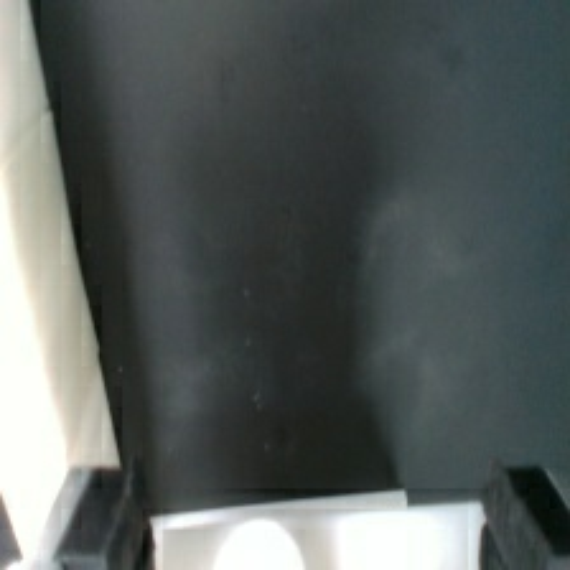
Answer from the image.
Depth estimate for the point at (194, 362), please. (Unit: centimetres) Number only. 15.0
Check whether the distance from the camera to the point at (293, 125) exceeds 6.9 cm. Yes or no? yes
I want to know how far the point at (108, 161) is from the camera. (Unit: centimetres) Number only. 12.5
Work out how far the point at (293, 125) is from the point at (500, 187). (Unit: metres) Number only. 0.069
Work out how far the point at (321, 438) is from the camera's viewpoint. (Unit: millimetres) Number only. 164
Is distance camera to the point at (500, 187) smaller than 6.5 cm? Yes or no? no
